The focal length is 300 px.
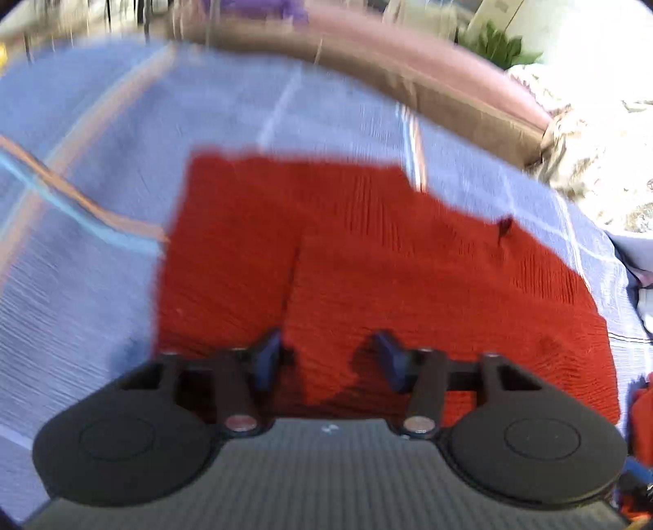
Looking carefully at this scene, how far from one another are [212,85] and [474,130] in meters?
0.73

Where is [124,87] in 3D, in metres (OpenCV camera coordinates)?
(-0.181, -0.155, 0.187)

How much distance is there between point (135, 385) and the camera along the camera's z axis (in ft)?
0.23

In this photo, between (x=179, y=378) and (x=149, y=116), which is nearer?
(x=179, y=378)

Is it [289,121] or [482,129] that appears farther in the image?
[482,129]

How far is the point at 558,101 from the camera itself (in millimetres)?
881

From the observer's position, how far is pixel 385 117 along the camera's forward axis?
0.32 meters

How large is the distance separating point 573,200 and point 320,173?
86.6cm

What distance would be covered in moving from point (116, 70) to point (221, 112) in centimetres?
11.9

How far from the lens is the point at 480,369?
8.6cm

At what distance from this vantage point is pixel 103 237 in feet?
0.52

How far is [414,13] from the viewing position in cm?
157.7

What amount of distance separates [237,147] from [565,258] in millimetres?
413

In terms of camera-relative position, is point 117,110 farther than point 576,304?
No

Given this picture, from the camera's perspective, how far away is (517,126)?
2.295 ft

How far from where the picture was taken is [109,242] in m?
0.16

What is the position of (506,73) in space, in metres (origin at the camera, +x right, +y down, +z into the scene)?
(0.959, -1.022, 1.174)

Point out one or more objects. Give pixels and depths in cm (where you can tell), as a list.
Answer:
- blue checked bedspread [82,285]: 13.9 cm
- red knitted garment [367,261]
- plant [498,45]: 128.8 cm
